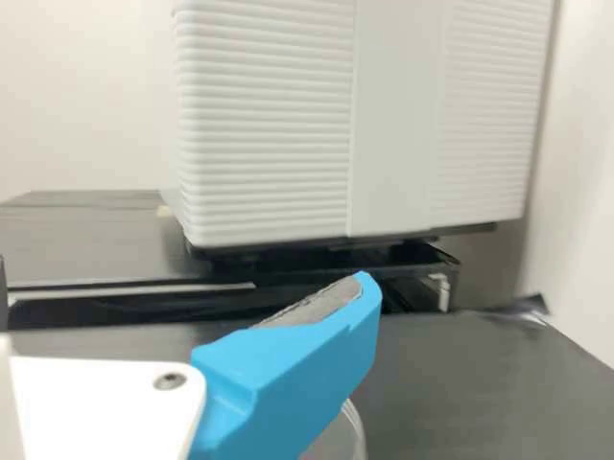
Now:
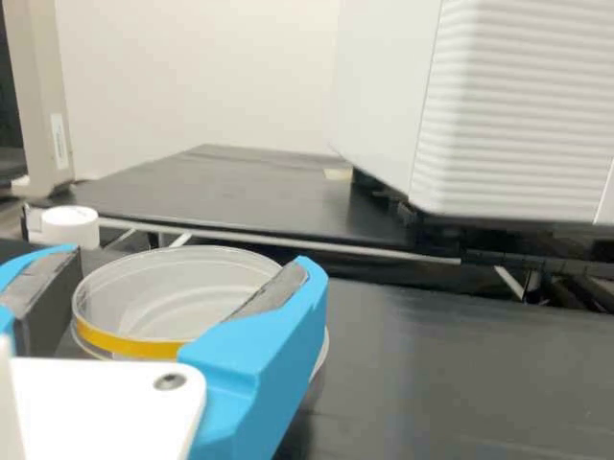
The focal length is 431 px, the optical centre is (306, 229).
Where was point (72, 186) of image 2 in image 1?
out of view
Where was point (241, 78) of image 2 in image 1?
[73, 119]
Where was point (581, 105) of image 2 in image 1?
[310, 136]
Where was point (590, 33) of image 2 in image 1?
[303, 73]
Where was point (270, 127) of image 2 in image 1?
[113, 167]
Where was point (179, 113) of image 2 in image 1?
[7, 161]
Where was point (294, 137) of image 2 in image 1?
[141, 175]
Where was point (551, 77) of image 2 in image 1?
[277, 114]
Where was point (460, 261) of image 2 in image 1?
[253, 284]
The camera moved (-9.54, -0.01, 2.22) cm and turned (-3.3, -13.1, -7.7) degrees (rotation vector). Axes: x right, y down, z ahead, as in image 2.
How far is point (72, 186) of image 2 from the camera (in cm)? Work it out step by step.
Match in image 1: out of view, so can't triangulate
Depth: about 44.2 cm
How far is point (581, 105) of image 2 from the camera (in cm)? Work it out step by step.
Match in image 1: (310, 136)
Lens distortion: small
Corrected for the turn = (310, 136) rotated by (3.3, 13.1, 7.7) degrees = (426, 114)
Shift in x = 426 - 581 = -155 px
Pixels from centre = 426 - 306 = 120 px
Depth = (focal length * move right - pixels from centre * move ahead) / shift = (431 * (-9.54) - 120 * 2.22) / (-155) = (-4111.74 - 266.4) / (-155) = -4378.14 / (-155) = 28.2 cm
